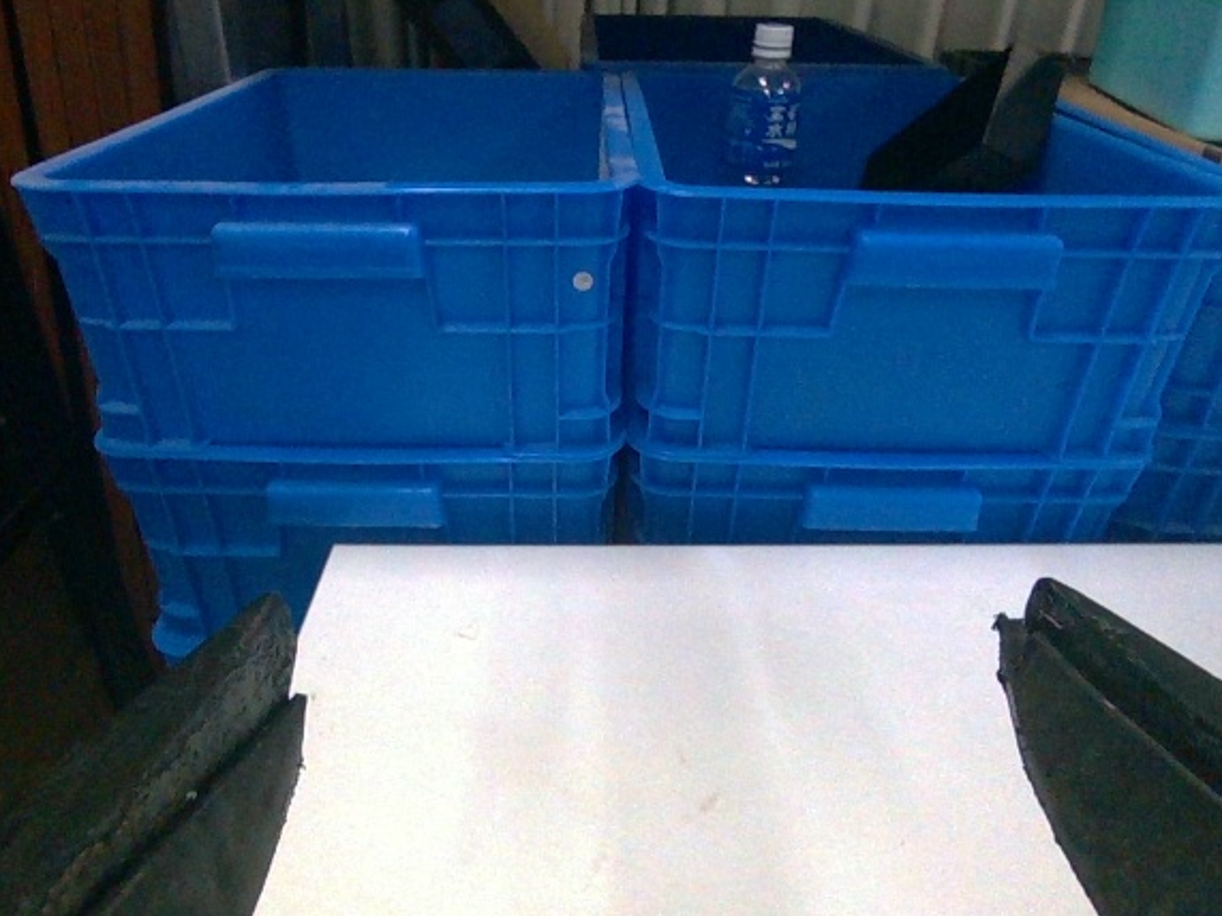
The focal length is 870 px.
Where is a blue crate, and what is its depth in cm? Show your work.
Location: (683, 497)
Endpoints: (628, 494), (1128, 494)
Size in pixels = 1128 − 628 = 500 px
Real size ≈ 30.2 cm
Depth = focal length × real size ÷ size in pixels = 870 × 30.2 ÷ 500 = 52.5 cm
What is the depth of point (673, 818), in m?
0.355
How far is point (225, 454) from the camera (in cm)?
49.1
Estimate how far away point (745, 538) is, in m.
0.535
